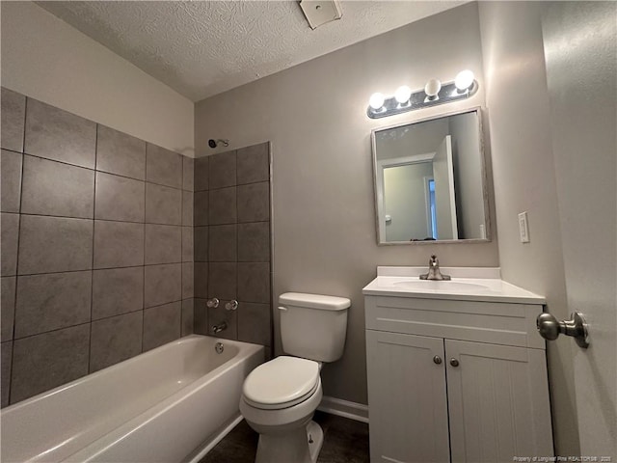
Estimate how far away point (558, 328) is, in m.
0.467
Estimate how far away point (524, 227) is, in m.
0.937
